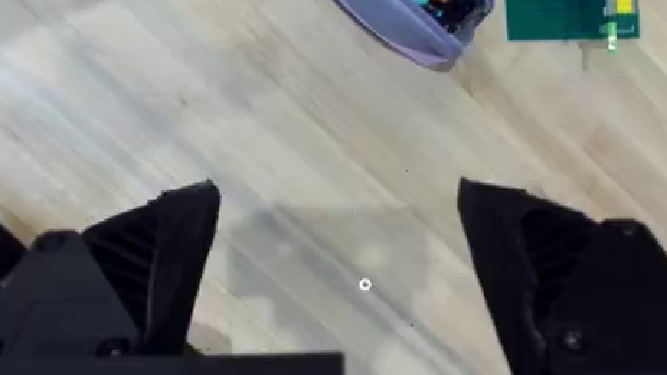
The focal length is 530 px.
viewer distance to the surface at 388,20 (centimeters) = 47.9
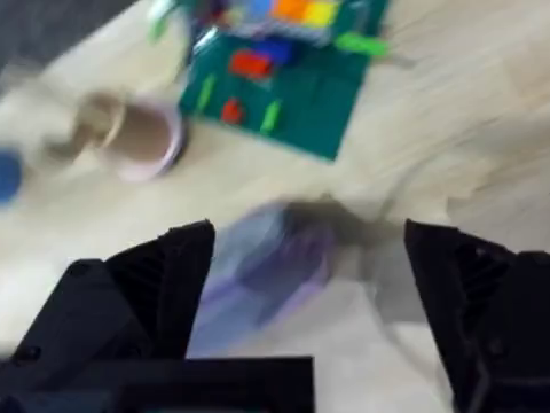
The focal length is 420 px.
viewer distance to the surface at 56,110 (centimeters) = 46.7
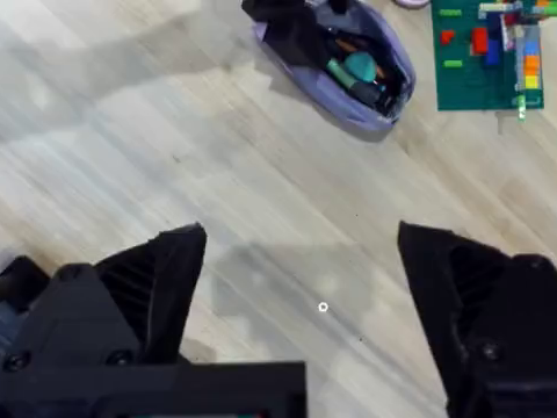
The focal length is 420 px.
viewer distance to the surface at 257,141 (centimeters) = 53.7
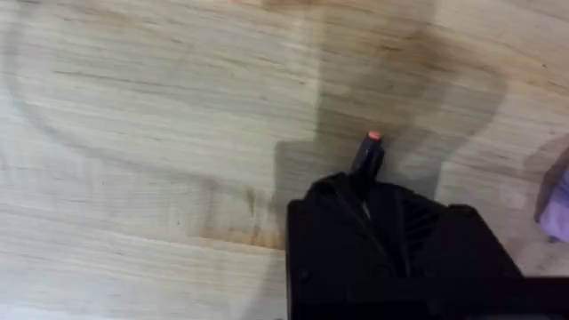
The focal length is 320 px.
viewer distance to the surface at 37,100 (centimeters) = 17.6
